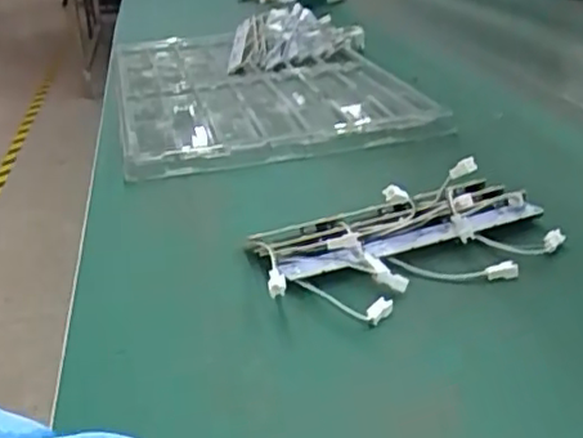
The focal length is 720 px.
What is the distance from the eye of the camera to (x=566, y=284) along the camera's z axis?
0.47 metres

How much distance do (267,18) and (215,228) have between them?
1.443 feet

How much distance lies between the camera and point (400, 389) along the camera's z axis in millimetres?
380

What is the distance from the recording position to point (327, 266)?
1.522 feet

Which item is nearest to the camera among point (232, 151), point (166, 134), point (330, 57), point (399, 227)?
point (399, 227)

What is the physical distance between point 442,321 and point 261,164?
282 mm

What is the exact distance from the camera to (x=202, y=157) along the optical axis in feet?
2.15

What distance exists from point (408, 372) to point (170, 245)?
378 mm

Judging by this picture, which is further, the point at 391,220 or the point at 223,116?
the point at 223,116

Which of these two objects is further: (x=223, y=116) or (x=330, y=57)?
(x=330, y=57)

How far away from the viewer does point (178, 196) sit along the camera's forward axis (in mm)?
659

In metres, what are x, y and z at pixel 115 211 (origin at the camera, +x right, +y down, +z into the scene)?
(-0.169, -0.007, 0.683)

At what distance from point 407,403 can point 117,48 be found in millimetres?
838

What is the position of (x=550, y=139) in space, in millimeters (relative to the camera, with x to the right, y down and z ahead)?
(232, -71, 657)

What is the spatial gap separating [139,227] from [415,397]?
0.40 metres

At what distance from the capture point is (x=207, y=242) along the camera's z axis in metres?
0.70

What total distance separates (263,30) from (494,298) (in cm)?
65.4

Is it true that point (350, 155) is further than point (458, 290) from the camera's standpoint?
Yes

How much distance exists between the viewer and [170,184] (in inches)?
25.55

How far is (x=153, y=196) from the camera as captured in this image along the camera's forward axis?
65.9 centimetres

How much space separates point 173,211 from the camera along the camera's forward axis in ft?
2.21

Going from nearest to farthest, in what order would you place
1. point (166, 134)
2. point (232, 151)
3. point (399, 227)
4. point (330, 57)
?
point (399, 227) → point (232, 151) → point (166, 134) → point (330, 57)

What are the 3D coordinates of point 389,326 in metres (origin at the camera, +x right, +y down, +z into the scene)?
(0.057, 0.063, 0.423)
